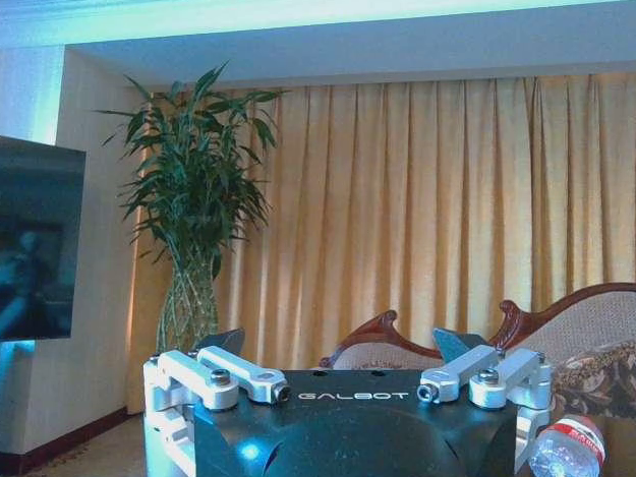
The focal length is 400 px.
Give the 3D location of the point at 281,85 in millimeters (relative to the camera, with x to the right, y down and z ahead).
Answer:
(-251, -1044, 2744)

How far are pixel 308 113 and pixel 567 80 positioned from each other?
166.5 cm

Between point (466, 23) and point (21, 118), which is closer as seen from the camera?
point (466, 23)

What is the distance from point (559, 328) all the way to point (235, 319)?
1892 millimetres

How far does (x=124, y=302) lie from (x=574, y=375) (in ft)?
8.728

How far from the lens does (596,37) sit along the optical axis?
6.488 ft

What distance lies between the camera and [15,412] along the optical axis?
2.051 metres

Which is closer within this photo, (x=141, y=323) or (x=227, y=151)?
(x=227, y=151)

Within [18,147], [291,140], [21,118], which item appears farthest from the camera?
[291,140]

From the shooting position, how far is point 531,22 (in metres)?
1.875

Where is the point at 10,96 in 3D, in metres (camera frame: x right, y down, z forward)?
(-1.741, -0.808, 2.269)

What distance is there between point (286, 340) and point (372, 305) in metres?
0.630

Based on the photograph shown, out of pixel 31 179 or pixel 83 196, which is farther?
pixel 83 196

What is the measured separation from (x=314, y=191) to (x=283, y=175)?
25.4 centimetres

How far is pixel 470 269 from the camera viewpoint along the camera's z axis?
2470 mm

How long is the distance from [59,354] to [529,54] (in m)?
3.098

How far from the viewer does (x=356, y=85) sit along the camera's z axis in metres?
2.741

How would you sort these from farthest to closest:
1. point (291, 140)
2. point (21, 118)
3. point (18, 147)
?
point (291, 140) > point (21, 118) > point (18, 147)

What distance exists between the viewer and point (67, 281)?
1985 millimetres

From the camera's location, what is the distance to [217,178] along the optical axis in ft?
6.780

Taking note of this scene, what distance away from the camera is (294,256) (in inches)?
106.39

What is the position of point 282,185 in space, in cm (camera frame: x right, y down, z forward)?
(-24.6, -36.4, 276.6)

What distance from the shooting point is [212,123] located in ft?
7.205
